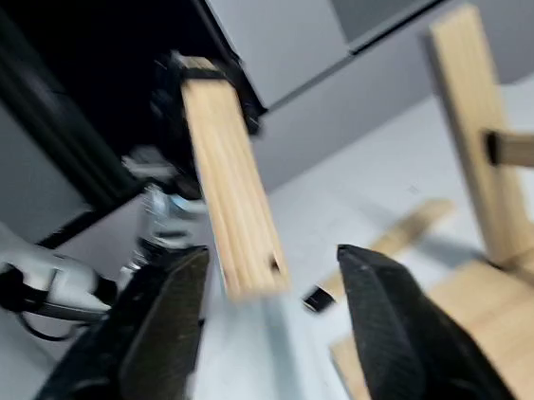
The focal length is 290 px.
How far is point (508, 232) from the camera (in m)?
0.241
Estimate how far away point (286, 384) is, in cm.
30.0
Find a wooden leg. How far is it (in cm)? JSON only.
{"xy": [462, 63], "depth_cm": 20.4}
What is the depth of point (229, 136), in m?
0.178
